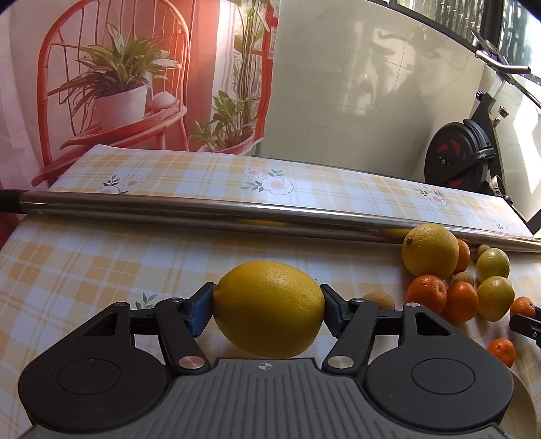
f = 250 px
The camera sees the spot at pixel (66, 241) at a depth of 0.193 m.
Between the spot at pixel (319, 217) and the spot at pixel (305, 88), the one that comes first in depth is the spot at pixel (319, 217).
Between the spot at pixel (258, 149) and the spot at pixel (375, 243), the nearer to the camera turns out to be the spot at pixel (375, 243).
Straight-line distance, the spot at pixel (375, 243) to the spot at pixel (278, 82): 1.079 m.
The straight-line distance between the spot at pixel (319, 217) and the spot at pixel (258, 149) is 0.988 m.
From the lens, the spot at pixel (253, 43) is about 0.718 m away.
